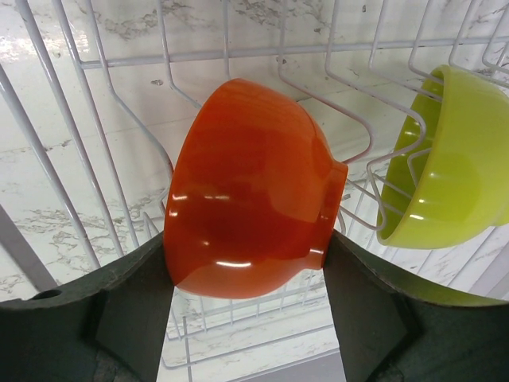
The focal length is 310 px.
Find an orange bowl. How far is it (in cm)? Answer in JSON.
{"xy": [257, 187], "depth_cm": 11.7}
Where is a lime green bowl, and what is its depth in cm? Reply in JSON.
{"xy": [460, 195], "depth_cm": 15.5}
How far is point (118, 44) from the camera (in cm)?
16.6
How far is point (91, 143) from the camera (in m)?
0.198
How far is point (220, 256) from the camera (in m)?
0.120
